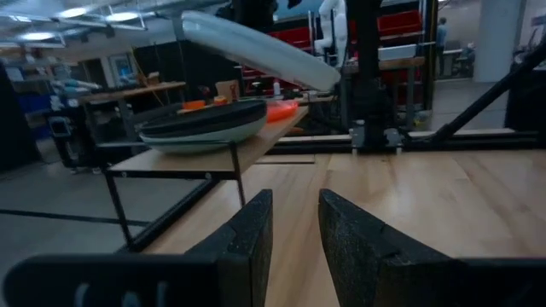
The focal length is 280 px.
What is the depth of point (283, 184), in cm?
61.7
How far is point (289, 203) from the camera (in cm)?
53.0
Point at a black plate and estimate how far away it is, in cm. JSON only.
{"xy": [215, 118], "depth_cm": 35.0}
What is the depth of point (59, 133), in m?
3.785
